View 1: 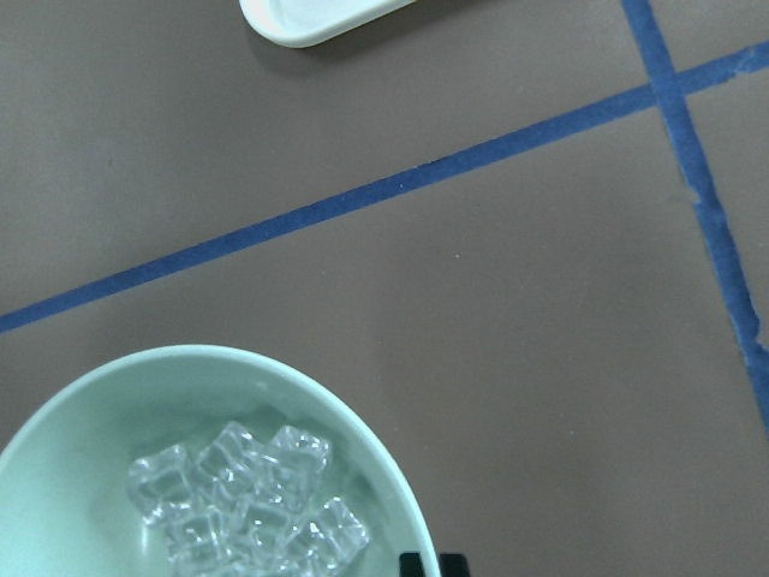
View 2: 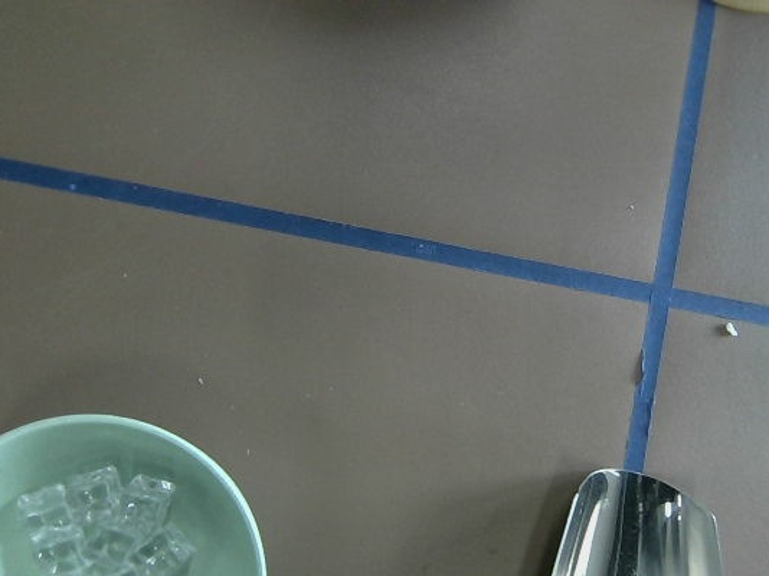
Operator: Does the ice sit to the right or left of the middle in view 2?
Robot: Left
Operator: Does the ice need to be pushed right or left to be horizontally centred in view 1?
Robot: Right
